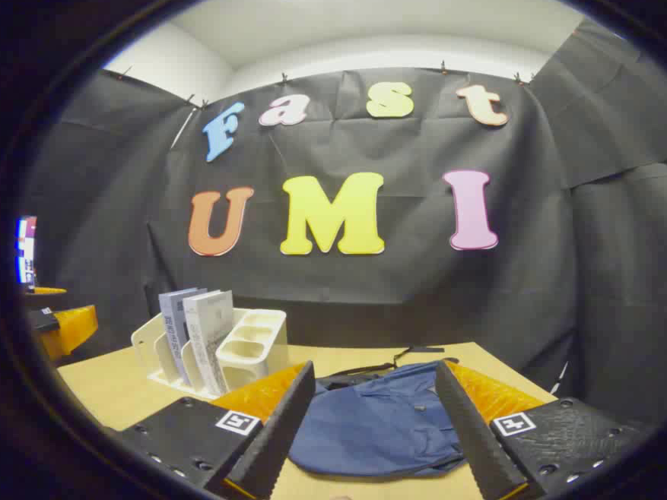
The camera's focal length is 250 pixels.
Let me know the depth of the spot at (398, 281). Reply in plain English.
From the lens, the spot at (398, 281) is about 78.2 centimetres away.
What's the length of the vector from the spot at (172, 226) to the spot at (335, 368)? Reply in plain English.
A straight line from the spot at (172, 226) to the spot at (335, 368) would be 88.9 centimetres long.
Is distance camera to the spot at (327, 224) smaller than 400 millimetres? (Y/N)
N
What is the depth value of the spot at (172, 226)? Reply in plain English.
Measured from the camera, the spot at (172, 226) is 89.5 centimetres away.
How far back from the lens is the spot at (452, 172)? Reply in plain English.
The spot at (452, 172) has a depth from the camera of 77.5 centimetres.
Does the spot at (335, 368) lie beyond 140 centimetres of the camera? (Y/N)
N
